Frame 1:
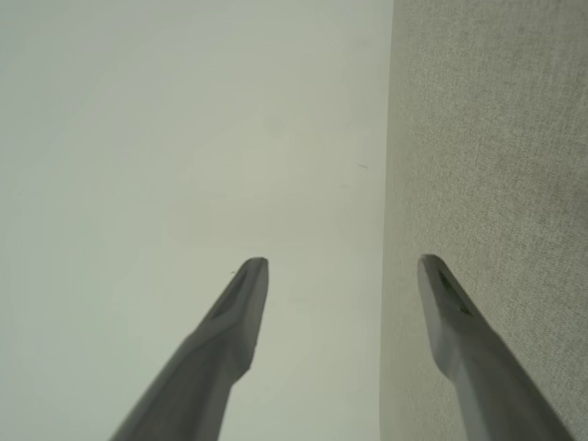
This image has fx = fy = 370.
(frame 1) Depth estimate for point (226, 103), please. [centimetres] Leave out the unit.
54.9
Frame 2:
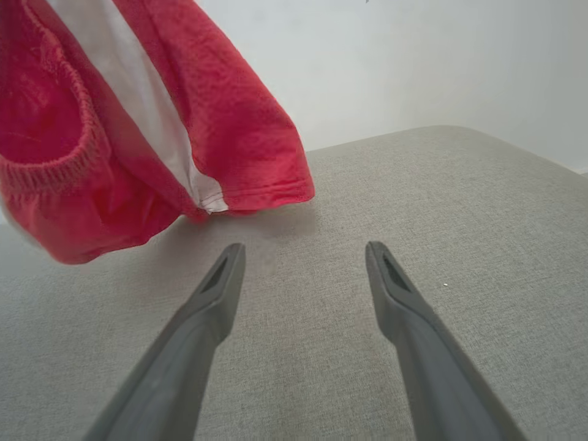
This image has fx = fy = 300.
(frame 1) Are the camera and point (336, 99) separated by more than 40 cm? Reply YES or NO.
YES
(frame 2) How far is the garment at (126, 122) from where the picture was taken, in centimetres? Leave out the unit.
22.0
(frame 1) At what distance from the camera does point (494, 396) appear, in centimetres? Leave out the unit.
6.0
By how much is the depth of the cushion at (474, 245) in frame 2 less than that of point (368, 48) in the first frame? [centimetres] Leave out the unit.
28.7
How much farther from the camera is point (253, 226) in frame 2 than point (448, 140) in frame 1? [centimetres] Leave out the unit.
8.3
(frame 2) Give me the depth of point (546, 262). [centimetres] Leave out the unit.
20.7
